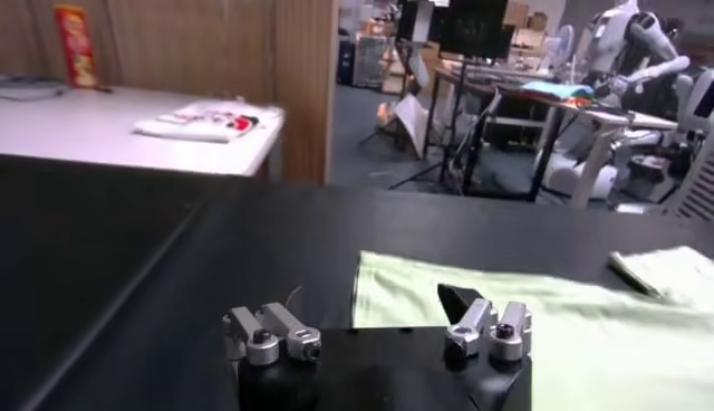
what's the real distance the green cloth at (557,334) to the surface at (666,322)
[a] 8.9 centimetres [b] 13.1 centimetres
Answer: b
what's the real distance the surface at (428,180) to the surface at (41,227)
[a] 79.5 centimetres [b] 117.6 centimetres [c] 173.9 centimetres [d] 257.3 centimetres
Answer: d
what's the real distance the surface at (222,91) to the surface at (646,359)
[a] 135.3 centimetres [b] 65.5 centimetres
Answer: a
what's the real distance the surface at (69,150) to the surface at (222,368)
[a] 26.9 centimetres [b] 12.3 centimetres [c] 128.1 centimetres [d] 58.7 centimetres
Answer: d
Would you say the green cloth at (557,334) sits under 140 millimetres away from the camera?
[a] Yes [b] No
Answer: b
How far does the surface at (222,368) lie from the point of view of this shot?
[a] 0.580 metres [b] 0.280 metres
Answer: b
